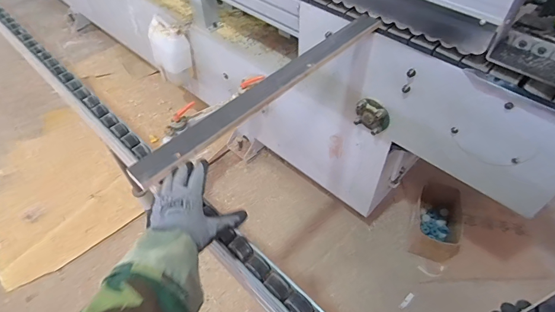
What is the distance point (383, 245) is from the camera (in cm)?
148.0

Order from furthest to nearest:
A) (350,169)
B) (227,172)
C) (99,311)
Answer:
(227,172) > (350,169) > (99,311)

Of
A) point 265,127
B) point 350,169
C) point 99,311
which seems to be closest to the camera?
point 99,311

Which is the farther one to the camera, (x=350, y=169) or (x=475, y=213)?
(x=475, y=213)

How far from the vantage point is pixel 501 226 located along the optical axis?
5.127ft

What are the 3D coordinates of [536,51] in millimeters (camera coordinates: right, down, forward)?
(547, -220, 746)

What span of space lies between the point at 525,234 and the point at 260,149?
4.091ft

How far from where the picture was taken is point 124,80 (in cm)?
219.5

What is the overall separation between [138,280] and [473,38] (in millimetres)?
774

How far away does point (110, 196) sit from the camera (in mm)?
1624

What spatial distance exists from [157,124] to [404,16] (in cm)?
153.5

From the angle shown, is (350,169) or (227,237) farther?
(350,169)

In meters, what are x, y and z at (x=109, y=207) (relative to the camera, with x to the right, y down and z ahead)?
(-0.760, 0.235, 1.597)

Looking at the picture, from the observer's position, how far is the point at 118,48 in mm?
2500

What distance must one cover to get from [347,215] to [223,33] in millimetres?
952

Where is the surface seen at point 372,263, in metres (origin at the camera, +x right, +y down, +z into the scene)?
(0.388, 0.439, 1.447)

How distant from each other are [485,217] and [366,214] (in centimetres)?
60.5

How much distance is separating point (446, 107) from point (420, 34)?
18.7 centimetres

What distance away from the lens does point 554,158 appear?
0.759 meters

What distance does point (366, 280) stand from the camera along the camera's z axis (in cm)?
141.4

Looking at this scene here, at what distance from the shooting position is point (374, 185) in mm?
1287

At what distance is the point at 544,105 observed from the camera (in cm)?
70.8

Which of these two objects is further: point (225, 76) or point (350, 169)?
point (225, 76)
